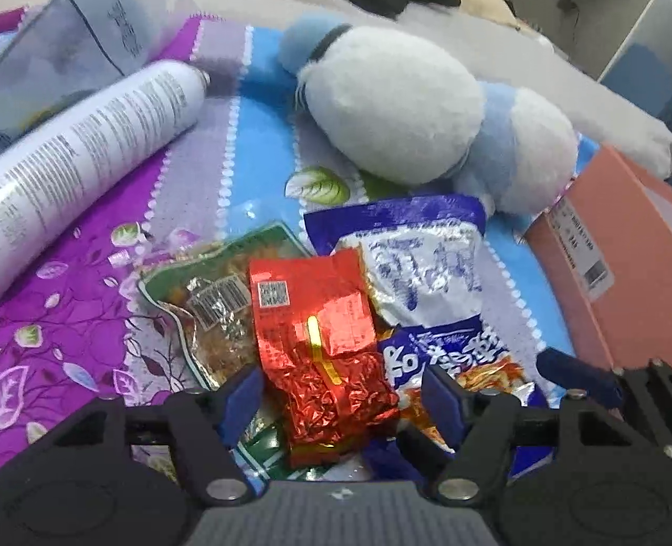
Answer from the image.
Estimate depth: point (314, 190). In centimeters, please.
26.2 cm
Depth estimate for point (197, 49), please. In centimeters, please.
26.5 cm
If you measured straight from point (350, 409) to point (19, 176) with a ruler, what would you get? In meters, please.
0.189 m
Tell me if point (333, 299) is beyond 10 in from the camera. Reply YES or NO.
NO
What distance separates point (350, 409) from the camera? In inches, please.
6.2 in
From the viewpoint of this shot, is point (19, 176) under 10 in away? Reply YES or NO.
YES
